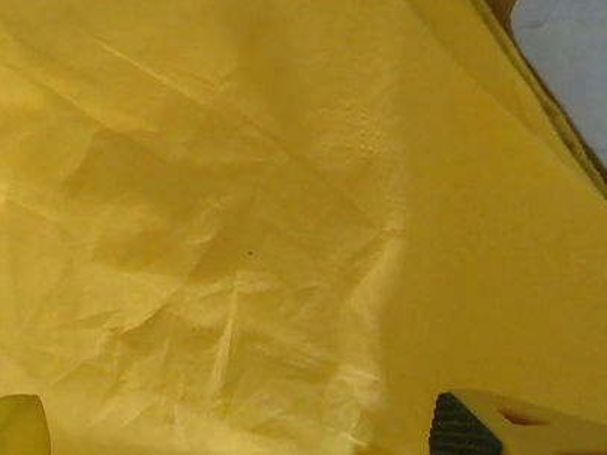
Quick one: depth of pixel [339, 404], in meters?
0.107 meters
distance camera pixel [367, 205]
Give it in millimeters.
115 millimeters
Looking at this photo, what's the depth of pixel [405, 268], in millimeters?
116 millimeters
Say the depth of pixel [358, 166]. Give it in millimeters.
116 millimeters
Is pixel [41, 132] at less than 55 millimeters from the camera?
no
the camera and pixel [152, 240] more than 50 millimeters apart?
yes
